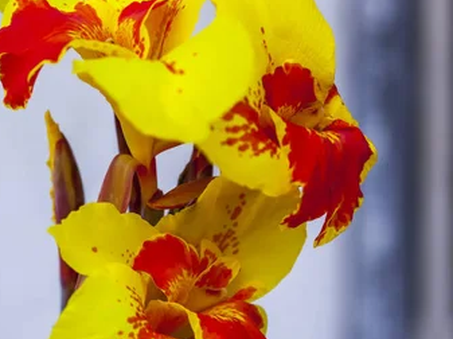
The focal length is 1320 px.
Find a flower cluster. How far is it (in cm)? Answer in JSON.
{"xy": [229, 125], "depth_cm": 39.9}
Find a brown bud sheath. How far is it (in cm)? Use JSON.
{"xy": [63, 194], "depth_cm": 45.4}
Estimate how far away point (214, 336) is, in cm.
41.5
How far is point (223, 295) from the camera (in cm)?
45.3
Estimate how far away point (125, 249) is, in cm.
42.9
